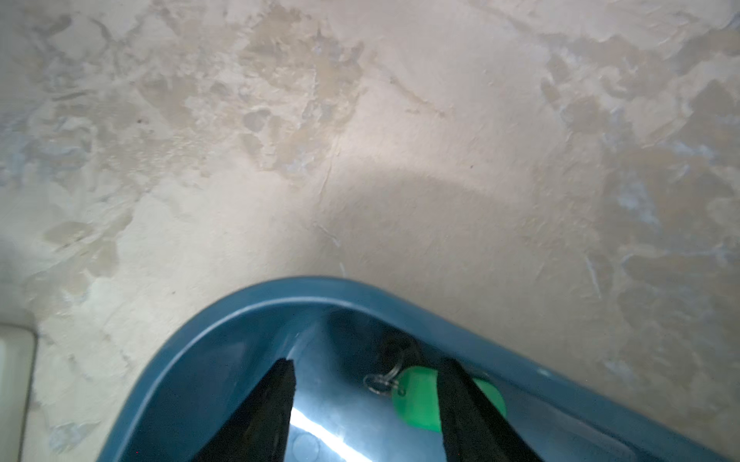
My fingers need to get to the green tag. Left or right, up or down, forward or back, by how much each (millimetres)? Roughly is fine. Format: JSON Count right and down and forward as positive. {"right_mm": 20, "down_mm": 18, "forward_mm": 5}
